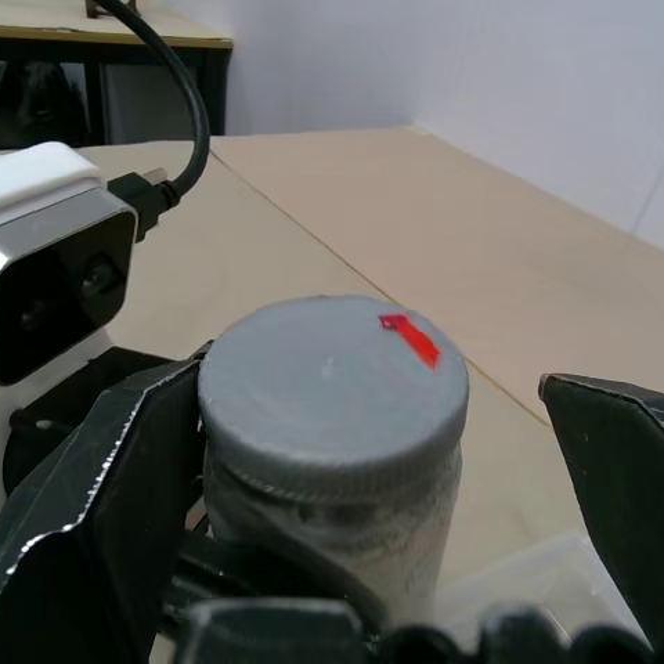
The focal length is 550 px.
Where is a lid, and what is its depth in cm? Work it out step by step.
Position in the image: (334, 388)
Endpoints: (199, 399), (466, 399)
Apparent size = 466 - 199 = 267 px
Physical size ~ 4.5 cm
Distance = focal length * physical size / apparent size = 550 * 4.5 / 267 = 9.3 cm
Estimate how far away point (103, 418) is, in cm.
7.1
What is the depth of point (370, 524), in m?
0.088
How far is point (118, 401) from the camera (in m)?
0.074
